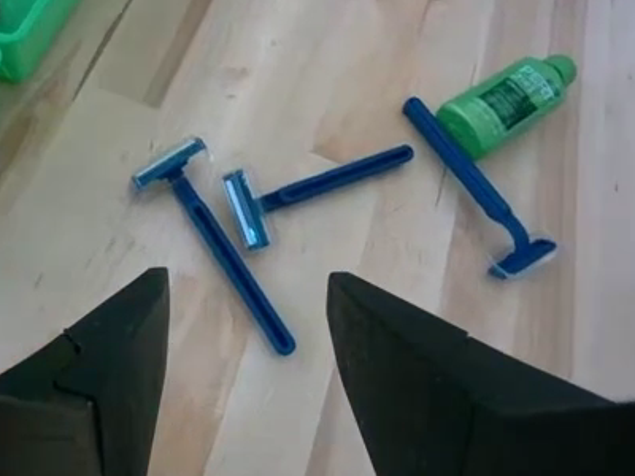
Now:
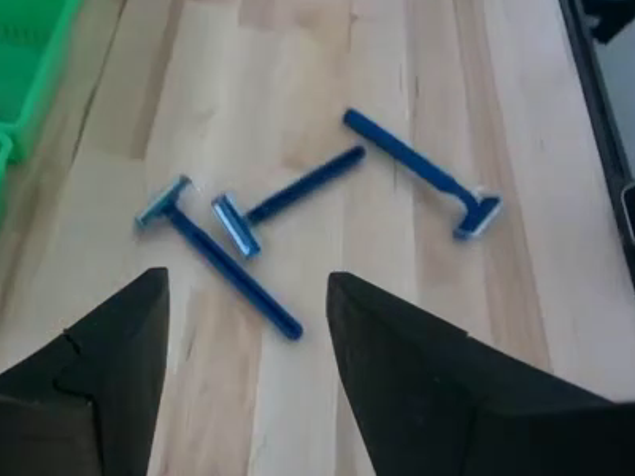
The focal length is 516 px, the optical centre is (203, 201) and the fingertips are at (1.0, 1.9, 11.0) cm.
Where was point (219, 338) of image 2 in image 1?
[199, 333]
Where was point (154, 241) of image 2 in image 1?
[149, 207]
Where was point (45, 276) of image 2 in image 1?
[16, 221]
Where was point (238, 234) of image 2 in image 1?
[247, 219]
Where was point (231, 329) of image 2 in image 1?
[214, 326]
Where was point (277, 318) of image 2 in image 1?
[268, 326]
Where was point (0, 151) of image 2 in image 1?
out of view
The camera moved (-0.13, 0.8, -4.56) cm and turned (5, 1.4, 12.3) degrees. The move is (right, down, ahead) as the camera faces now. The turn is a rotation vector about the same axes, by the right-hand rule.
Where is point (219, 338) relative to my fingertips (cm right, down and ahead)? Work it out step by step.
Match in image 1: (199, 333)
Lens distortion: small
Without the rotation = (199, 333) rotated by (-5, -1.4, -12.3) degrees = (220, 381)
Shift in y = 381 − 338 = 43 px
Pixels from centre = 381 − 201 = 180 px
Depth = (focal length × move down − pixels from centre × move ahead) / shift = (516 × 0.8 − 180 × (-4.56)) / 43 = (412.8 − (-820.8)) / 43 = 1233.6 / 43 = 28.7 cm
Right of the camera = (x − centre x) × depth / focal length = (219 − 203) × 28.7 / 516 = 0.9 cm
Down from the camera = (y − centre y) × depth / focal length = (338 − 201) × 28.7 / 516 = 7.6 cm
From the fingertips = (right, down, depth) − fingertips = (0.9, 7.6, 28.7) − (1.0, 1.9, 11.0) = (-0.1, 5.7, 17.7) cm
Between the fingers? no
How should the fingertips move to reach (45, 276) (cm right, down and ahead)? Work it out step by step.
Match in image 1: (16, 221)
Lens distortion: small
Without the rotation = (16, 221) rotated by (-5, -1.4, -12.3) degrees = (13, 308)
Shift in x = 13 − 45 = -32 px
Pixels from centre = 13 − 203 = -190 px
Depth = (focal length × move right − pixels from centre × move ahead) / shift = (516 × (-0.13) − (-190) × (-4.56)) / (-32) = (-67.08 − 866.4) / (-32) = -933.48 / (-32) = 29.2 cm
Right of the camera = (x − centre x) × depth / focal length = (45 − 203) × 29.2 / 516 = -8.9 cm
Down from the camera = (y − centre y) × depth / focal length = (276 − 201) × 29.2 / 516 = 4.2 cm
From the fingertips = (right, down, depth) − fingertips = (-8.9, 4.2, 29.2) − (1.0, 1.9, 11.0) = (-9.9, 2.3, 18.2) cm
Between the fingers? no
